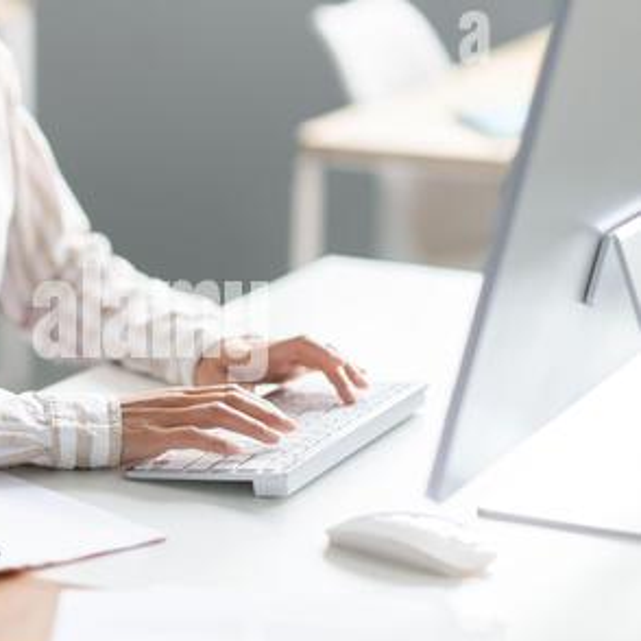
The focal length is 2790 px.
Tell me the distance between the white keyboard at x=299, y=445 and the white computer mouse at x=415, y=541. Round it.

They're about 21 cm apart.

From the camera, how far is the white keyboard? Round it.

212 cm.

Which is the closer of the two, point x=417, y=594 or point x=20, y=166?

The closer one is point x=417, y=594.

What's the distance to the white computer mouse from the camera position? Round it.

Roughly 194 cm.

